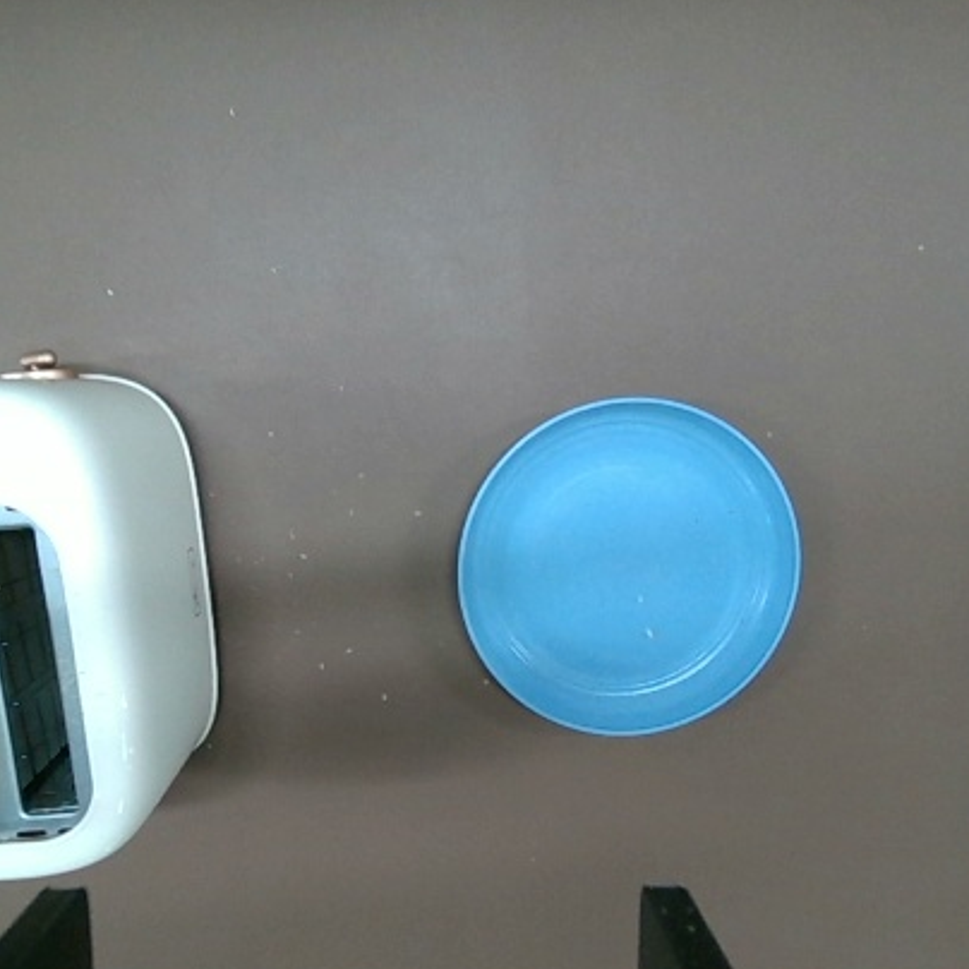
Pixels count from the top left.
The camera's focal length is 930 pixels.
To pick up the blue plate, how wide is it across?
~20.1cm
Looking at this photo, is the blue plate or the white toaster farther from where the picture was taken?
the blue plate
